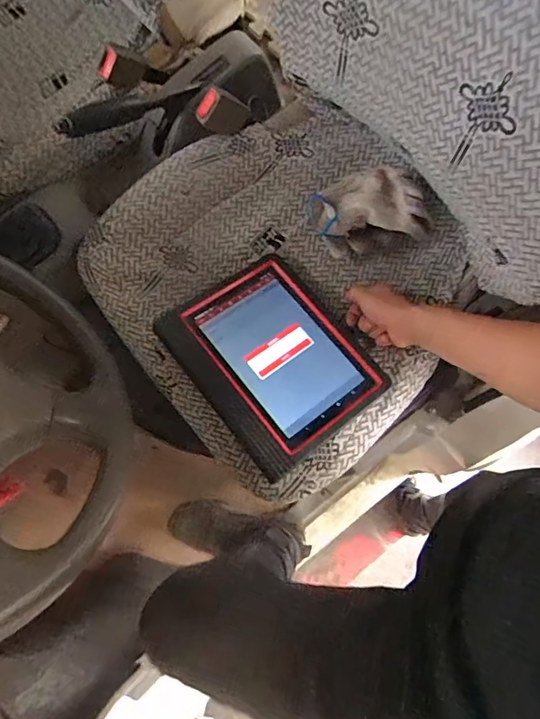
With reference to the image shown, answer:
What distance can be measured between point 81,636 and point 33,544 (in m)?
0.60

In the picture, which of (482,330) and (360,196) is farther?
(360,196)

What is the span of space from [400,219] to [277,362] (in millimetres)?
261

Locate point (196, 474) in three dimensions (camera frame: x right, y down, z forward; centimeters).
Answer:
(-15.3, 23.9, 98.8)

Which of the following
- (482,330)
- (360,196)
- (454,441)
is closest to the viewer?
(482,330)

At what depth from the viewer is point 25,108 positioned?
2.486 ft

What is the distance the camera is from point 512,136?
45.4 centimetres

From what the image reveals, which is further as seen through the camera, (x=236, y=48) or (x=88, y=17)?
(x=88, y=17)

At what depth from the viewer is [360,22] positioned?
517 millimetres

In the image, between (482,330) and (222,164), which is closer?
(482,330)

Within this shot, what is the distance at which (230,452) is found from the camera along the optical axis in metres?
0.64

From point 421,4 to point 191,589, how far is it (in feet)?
2.14

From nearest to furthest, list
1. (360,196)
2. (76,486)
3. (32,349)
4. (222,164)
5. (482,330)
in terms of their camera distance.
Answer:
(76,486), (32,349), (482,330), (360,196), (222,164)

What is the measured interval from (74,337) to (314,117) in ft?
1.67

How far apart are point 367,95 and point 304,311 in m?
0.28

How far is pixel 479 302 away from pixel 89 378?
0.51m

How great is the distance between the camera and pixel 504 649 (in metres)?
0.45

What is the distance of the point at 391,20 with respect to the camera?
0.49m

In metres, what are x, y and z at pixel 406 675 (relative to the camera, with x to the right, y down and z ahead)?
(0.135, 0.311, 0.466)

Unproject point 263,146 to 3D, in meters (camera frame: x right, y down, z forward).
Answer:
(-0.009, -0.322, 0.715)

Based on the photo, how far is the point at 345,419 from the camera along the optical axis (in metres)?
0.62

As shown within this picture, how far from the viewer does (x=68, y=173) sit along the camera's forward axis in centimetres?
73.5

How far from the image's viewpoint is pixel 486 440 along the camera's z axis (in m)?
0.77
